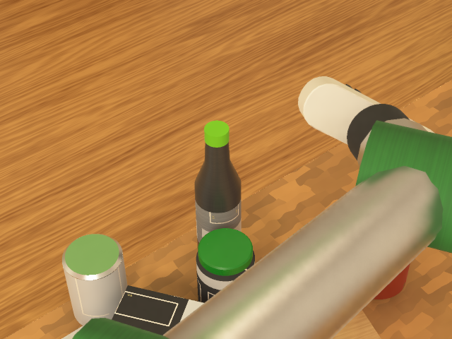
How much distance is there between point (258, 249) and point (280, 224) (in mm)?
58

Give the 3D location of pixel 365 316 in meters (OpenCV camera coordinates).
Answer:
(0.181, 0.191, 1.060)

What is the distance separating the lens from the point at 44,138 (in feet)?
7.348

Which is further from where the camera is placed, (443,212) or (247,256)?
(247,256)

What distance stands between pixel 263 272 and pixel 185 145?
1721 mm

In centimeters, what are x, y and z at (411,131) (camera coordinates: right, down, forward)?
(14.5, -3.0, 63.8)

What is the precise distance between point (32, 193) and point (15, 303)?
13.74 inches

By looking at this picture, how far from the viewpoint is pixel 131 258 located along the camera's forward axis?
75.95 inches

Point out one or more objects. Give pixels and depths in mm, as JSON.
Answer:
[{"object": "can", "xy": [94, 276], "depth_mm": 974}]

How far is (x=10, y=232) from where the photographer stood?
199.1cm

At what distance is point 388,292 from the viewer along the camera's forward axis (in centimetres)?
106.5

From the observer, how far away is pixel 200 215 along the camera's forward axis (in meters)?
1.056

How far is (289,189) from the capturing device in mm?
1229

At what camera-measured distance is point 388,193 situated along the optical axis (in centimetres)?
58.1

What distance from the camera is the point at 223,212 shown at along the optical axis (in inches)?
40.90

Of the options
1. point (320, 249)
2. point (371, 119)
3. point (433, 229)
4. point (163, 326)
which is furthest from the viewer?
point (163, 326)

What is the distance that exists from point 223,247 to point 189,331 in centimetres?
54.1

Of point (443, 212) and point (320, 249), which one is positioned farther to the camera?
point (443, 212)
